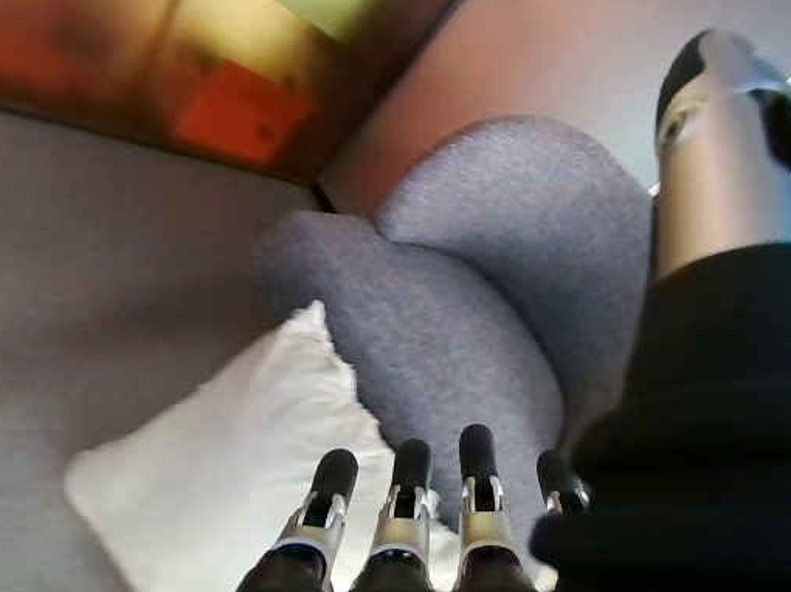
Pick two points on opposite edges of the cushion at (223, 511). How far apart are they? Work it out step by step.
Real span: about 33.2 cm
Endpoints: (124, 574), (372, 419)
Apparent span = sqrt((372 - 124)^2 + (574 - 419)^2) = 292 px
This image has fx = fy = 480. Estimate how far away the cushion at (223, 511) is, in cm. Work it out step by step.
Depth = focal length * real span / apparent span = 480 * 33.2 / 292 = 54.6 cm
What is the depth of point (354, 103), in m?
1.41
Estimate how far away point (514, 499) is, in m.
0.65
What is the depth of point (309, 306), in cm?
66.6
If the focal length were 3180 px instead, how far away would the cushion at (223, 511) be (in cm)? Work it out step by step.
Depth = focal length * real span / apparent span = 3180 * 33.2 / 292 = 361.6 cm
